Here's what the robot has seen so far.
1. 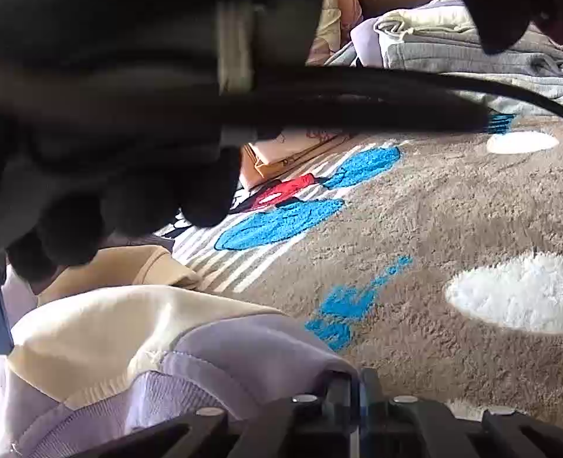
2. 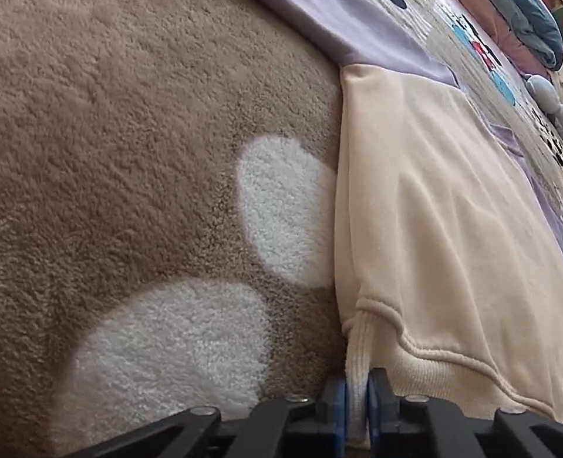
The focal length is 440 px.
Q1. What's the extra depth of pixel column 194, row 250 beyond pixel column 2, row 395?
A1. by 54 mm

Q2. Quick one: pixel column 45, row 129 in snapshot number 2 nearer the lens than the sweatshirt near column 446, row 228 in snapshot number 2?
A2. yep

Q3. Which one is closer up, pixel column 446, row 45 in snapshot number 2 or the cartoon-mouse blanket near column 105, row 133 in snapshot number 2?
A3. Looks like the cartoon-mouse blanket near column 105, row 133 in snapshot number 2.

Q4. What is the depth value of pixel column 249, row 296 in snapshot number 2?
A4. About 142 mm from the camera.

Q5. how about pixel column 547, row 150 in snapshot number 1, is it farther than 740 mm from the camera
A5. nope

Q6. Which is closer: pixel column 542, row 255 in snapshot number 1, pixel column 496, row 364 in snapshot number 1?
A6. Pretty sure it's pixel column 496, row 364 in snapshot number 1.

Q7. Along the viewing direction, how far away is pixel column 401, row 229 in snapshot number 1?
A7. It's about 296 mm away.

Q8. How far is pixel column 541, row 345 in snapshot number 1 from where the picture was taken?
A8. Around 162 mm.

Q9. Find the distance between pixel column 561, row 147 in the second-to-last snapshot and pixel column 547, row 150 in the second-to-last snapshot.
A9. Somewhere around 15 mm.

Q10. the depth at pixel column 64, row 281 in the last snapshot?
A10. Close to 106 mm.

